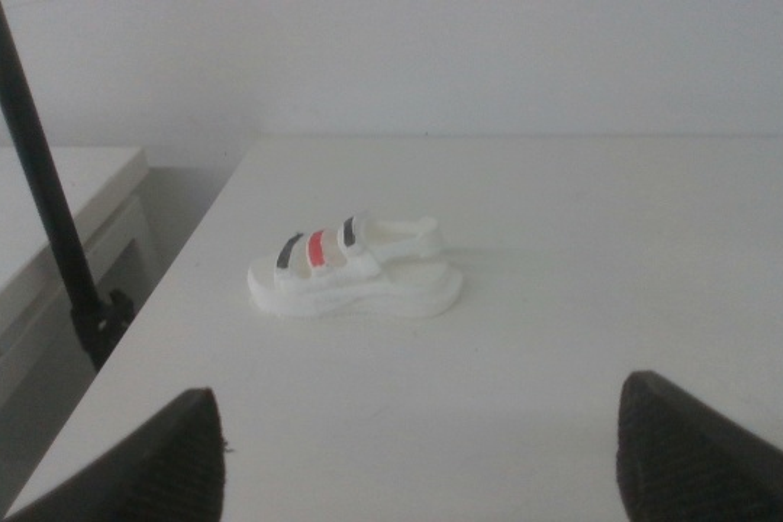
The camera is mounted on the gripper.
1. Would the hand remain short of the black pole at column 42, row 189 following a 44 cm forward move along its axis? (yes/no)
no
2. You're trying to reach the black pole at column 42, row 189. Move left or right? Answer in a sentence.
I'm going with left.
